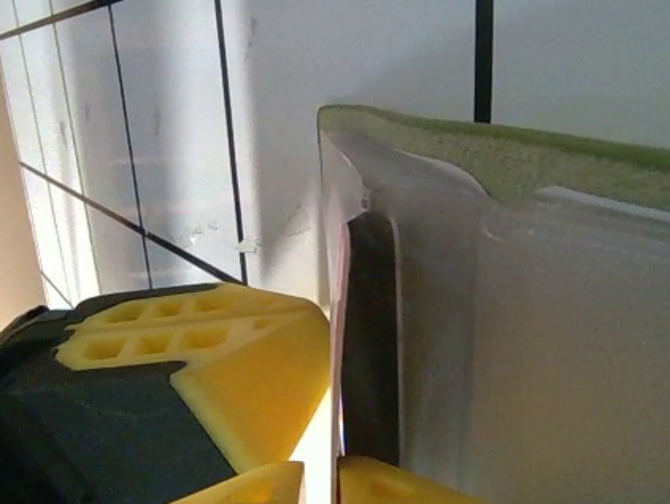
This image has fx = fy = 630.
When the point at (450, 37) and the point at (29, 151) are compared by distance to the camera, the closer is the point at (450, 37).
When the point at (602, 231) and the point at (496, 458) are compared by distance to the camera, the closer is the point at (602, 231).
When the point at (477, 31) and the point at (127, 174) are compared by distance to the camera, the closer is the point at (477, 31).
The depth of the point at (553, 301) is 0.10 meters.
